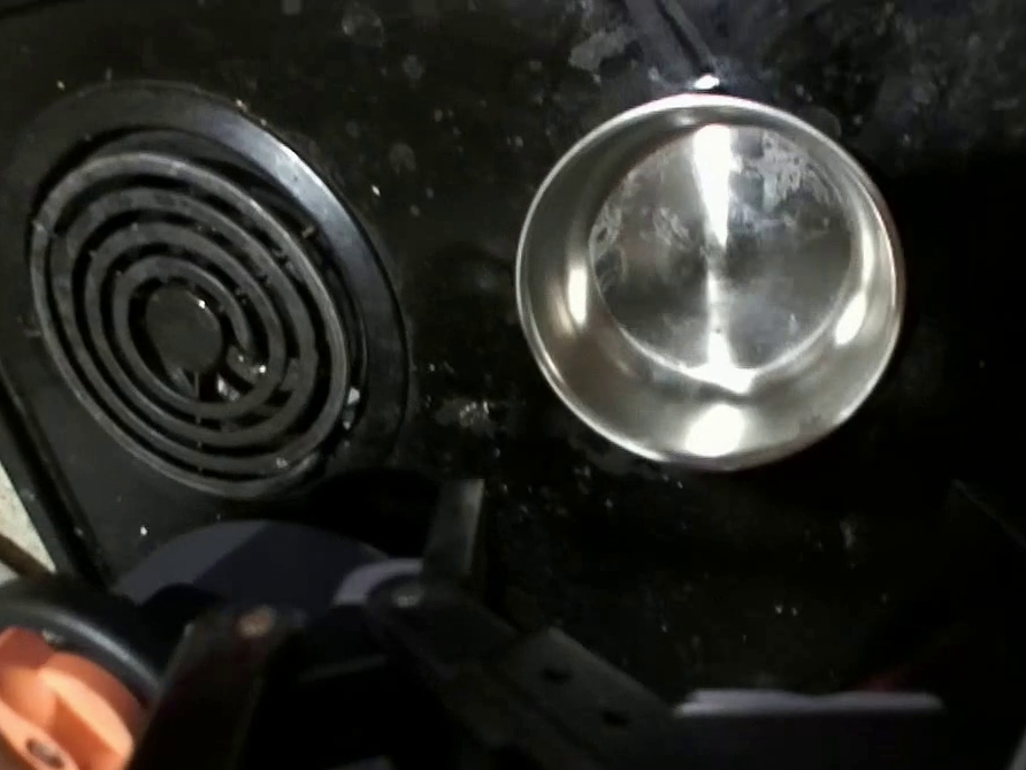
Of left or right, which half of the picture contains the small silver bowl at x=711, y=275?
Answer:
right
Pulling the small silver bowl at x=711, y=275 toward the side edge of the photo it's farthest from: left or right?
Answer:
left
